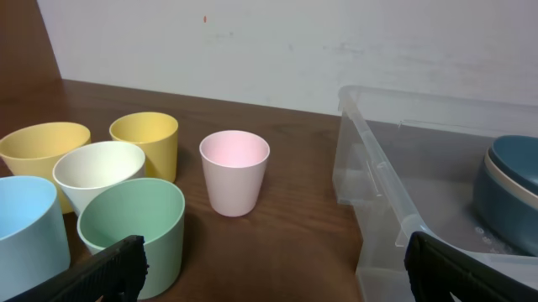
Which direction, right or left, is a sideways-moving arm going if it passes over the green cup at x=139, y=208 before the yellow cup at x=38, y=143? Left
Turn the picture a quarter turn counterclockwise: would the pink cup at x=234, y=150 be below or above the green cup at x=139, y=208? Above
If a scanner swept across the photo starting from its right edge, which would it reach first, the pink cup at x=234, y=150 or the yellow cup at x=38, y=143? The pink cup
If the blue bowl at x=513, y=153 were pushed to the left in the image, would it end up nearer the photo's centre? Yes
